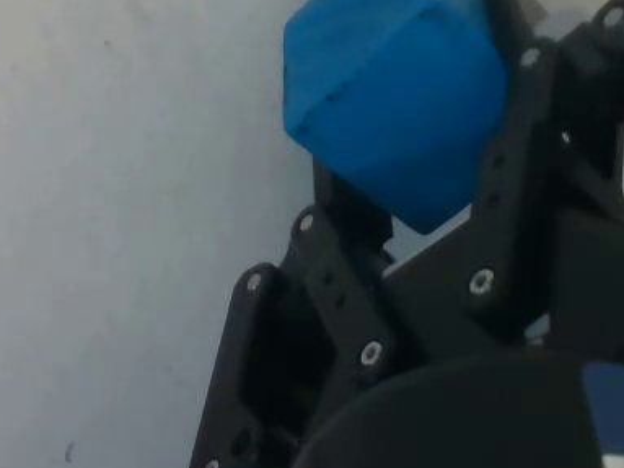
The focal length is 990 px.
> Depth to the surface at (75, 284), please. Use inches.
around 15.5in
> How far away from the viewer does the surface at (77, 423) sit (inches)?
around 17.8in
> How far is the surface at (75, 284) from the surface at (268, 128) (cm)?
around 11.0cm
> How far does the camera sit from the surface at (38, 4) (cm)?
around 31.3cm
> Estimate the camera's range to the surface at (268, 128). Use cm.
around 34.2cm
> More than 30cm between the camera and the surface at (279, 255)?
yes
